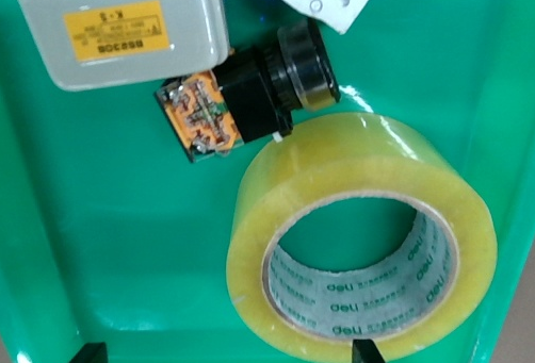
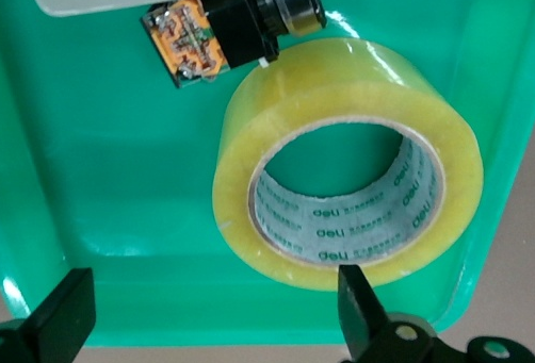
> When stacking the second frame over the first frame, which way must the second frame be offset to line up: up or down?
down
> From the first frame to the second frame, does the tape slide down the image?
no
